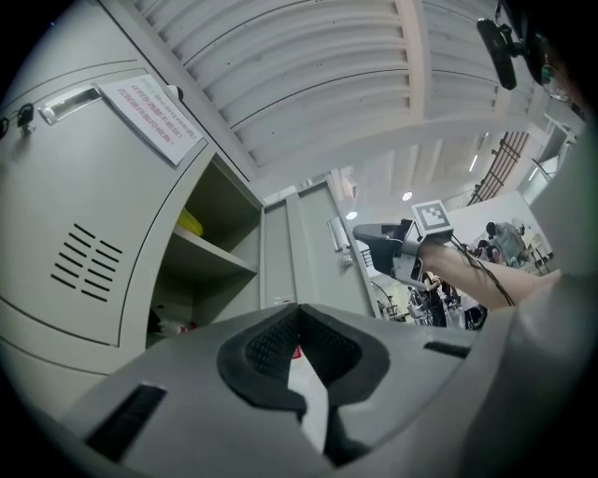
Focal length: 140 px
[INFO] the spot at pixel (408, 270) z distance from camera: 8.1 inches.
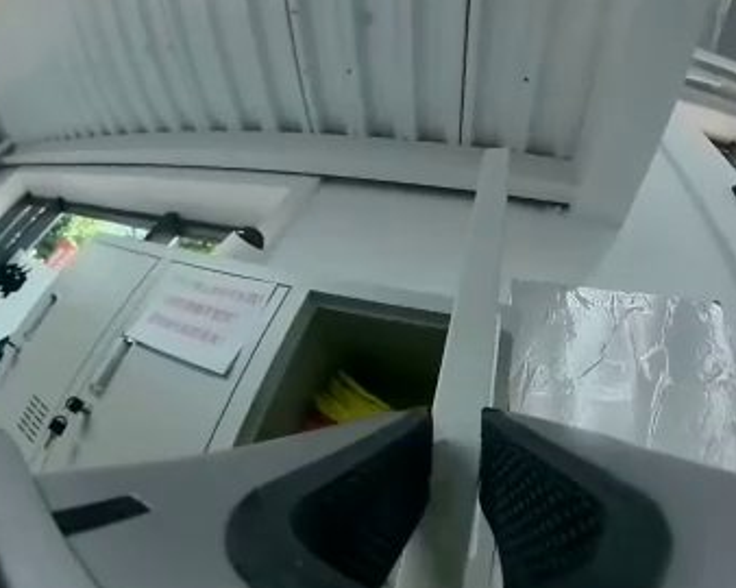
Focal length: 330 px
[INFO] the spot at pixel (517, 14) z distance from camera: 31.9 inches.
